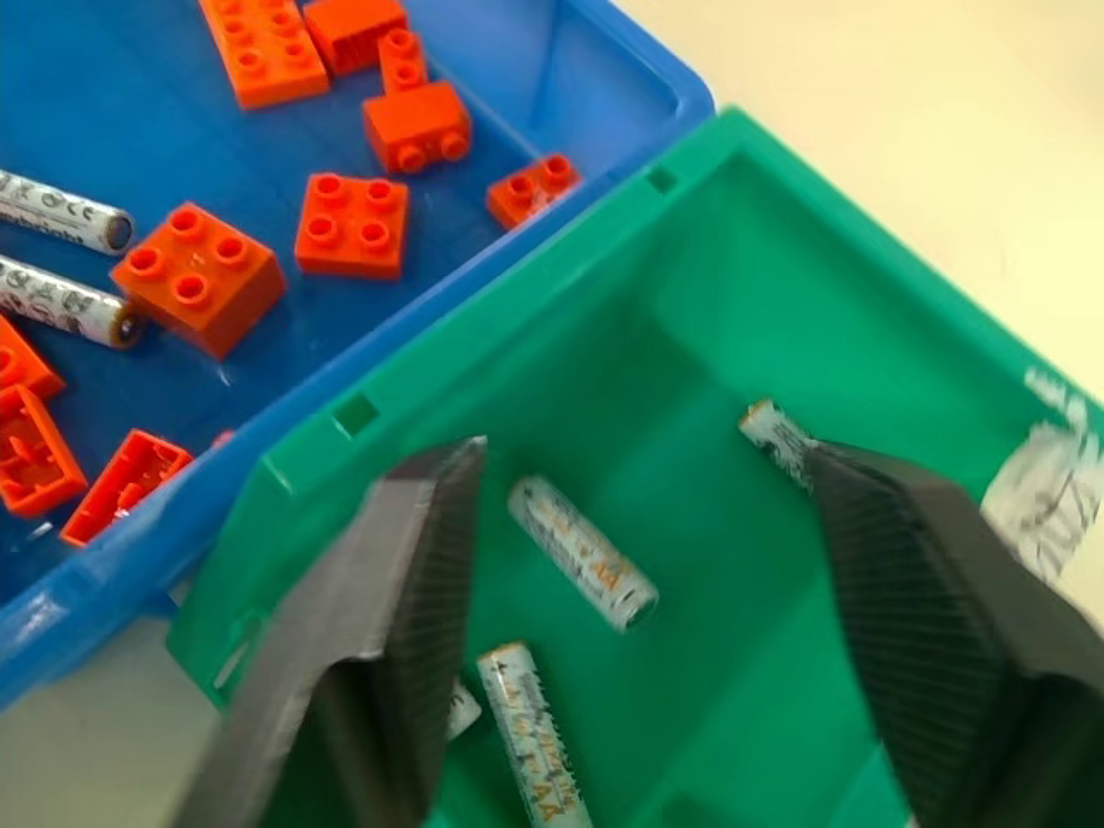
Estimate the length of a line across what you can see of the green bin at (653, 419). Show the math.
Physical size ~ 15.0 cm
Endpoints: (550, 695), (761, 130)
Apparent size = sqrt((761 - 550)**2 + (695 - 130)**2) = 603 px
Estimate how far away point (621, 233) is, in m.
0.144
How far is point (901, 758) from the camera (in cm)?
7.4
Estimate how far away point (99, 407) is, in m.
0.180
